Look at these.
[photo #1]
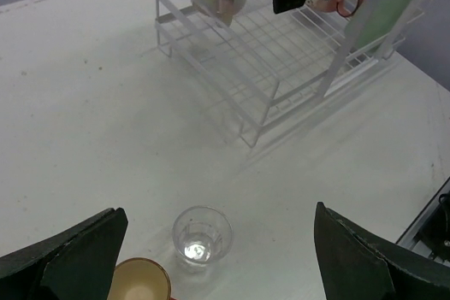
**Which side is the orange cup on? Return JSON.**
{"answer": "left"}

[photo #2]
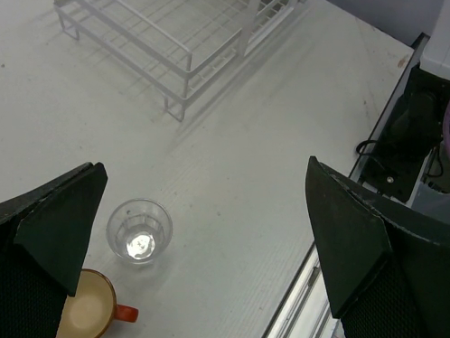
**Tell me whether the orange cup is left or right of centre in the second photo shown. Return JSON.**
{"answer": "left"}

